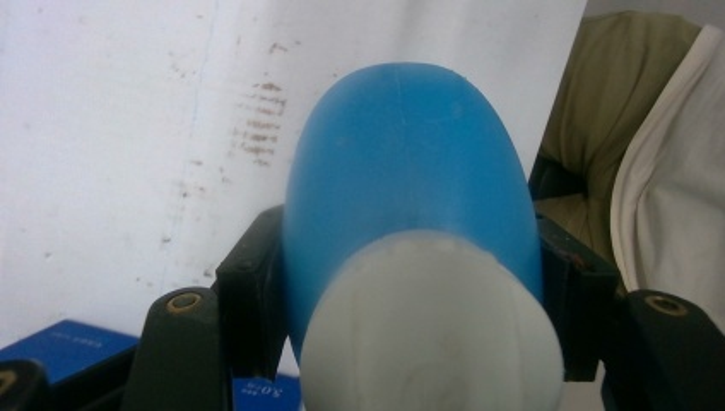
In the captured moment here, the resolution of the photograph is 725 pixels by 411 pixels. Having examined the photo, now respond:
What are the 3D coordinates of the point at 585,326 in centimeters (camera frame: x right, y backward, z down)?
(4.4, -7.2, 2.4)

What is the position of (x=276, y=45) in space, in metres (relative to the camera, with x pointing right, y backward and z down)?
(-0.075, -0.319, -0.138)

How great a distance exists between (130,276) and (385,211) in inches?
14.50

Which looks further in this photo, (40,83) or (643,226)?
(643,226)

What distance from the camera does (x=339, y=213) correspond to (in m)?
0.071

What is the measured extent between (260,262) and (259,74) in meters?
0.288

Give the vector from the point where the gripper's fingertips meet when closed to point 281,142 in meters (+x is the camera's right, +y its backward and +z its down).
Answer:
(-0.082, -0.216, -0.063)

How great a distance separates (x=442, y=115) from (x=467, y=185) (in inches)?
0.61

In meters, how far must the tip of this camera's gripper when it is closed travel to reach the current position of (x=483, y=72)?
0.255

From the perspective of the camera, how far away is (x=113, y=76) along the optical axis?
1.072ft

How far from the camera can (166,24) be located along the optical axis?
1.046 ft

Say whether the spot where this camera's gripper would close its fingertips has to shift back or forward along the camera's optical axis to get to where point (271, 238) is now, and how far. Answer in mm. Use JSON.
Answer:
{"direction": "back", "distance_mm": 31}

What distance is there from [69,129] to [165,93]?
0.318 feet

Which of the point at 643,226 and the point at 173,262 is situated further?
the point at 643,226

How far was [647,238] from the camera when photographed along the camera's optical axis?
1.254 ft

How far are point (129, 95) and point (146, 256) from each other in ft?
0.484

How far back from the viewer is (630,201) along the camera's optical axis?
15.69 inches

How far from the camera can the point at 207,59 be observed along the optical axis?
1.057 ft

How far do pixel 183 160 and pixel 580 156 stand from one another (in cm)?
46.1

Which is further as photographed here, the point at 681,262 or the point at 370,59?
the point at 681,262

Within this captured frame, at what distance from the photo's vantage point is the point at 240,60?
0.322 meters

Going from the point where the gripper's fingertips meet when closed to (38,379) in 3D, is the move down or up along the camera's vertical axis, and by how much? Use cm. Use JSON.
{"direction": "down", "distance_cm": 1.8}

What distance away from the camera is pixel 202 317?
6.5 cm

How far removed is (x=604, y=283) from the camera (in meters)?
0.069

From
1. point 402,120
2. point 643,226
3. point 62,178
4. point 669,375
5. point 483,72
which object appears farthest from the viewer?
point 643,226

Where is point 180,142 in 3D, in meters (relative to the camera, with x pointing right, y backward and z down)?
(-0.165, -0.333, -0.057)

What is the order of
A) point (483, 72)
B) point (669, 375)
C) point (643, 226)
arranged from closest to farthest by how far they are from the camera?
point (669, 375)
point (483, 72)
point (643, 226)
